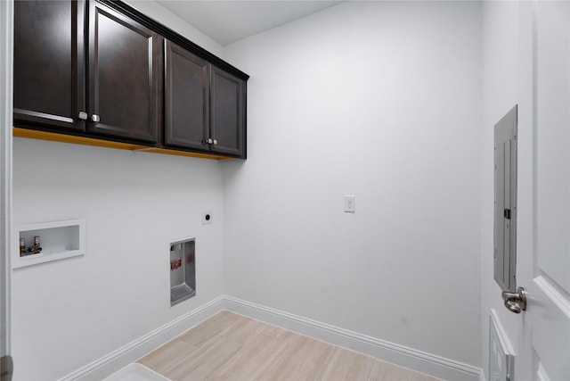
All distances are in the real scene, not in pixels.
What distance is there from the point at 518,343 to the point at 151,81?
2.09 m

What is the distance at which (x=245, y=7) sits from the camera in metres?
2.03

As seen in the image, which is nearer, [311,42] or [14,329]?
[14,329]

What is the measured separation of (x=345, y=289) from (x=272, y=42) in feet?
7.14

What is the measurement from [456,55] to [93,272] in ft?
8.70

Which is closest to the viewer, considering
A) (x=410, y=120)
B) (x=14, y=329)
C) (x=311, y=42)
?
(x=14, y=329)

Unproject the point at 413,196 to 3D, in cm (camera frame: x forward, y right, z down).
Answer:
(175, 87, 4)

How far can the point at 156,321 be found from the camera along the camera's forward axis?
6.53 feet

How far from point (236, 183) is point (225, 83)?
90 cm

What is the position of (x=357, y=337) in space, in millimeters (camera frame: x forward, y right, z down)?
(1939, 543, 1100)

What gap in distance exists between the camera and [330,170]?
2.04 metres

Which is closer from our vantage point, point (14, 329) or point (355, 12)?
point (14, 329)

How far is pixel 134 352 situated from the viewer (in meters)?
1.81

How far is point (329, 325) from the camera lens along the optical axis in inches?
81.1

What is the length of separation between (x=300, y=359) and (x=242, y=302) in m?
0.82

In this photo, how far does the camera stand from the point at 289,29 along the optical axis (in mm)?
2219

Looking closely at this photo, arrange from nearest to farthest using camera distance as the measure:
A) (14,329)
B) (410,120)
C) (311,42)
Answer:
(14,329)
(410,120)
(311,42)

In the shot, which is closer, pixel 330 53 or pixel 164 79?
pixel 164 79

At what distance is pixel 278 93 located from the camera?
2.28 meters

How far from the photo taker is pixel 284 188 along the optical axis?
2.25 metres

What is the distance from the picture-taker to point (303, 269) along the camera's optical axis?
218 cm

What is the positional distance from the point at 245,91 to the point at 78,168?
1461mm

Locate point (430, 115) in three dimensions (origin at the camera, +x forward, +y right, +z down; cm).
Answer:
(170, 96, -49)
